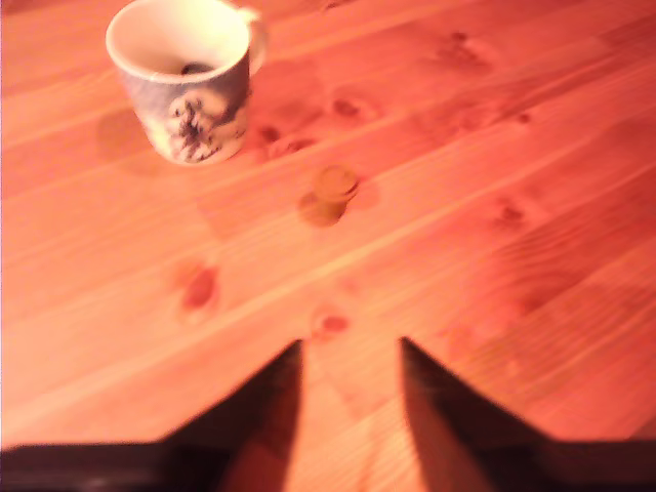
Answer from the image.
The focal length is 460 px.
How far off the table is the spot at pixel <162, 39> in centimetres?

5.4 cm

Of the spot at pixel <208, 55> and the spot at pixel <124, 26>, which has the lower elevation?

the spot at pixel <208, 55>

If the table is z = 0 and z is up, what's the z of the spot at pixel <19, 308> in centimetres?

0.0 cm

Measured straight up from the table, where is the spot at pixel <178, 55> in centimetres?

3.9 cm

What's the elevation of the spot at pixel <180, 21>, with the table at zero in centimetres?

6.4 cm

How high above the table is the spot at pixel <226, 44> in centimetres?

5.8 cm

